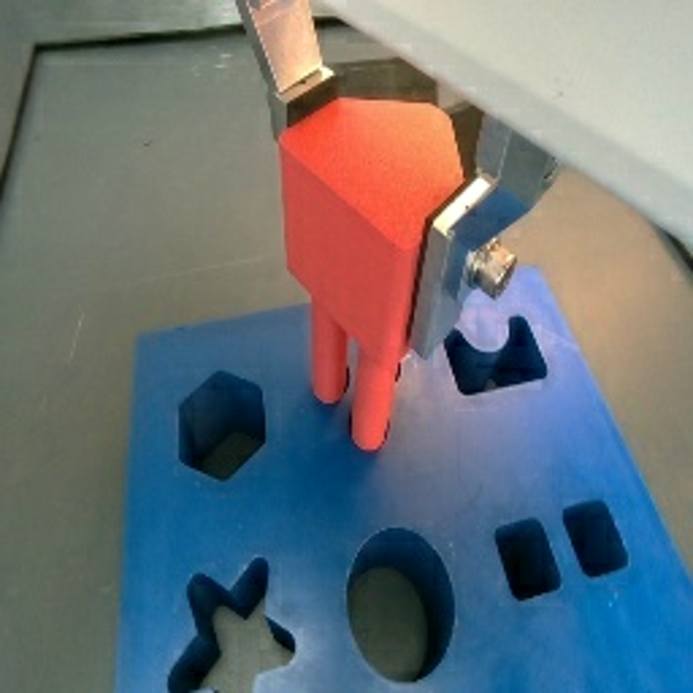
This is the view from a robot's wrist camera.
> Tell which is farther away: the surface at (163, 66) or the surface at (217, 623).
the surface at (163, 66)
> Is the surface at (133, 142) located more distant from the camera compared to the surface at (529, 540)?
yep
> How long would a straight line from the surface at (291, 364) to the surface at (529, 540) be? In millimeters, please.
127 mm
